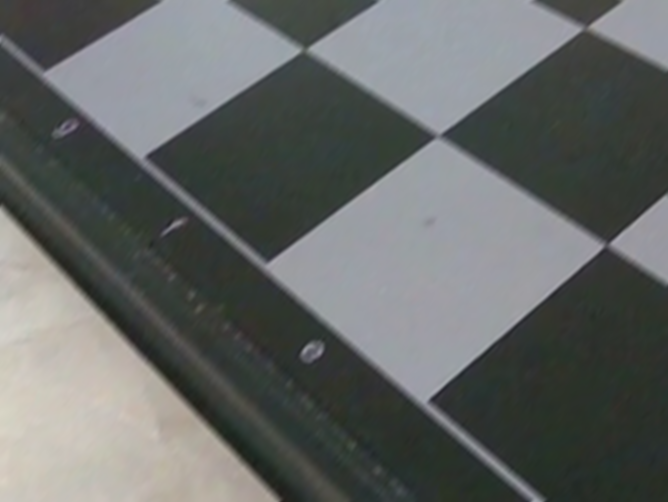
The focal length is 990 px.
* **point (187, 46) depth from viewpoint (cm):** 21.3
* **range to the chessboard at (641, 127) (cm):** 17.3
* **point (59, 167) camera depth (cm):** 19.5
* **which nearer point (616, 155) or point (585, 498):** point (585, 498)
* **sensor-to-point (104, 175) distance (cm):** 19.1
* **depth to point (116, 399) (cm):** 20.8
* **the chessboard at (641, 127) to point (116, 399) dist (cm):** 11.7
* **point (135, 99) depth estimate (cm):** 20.4
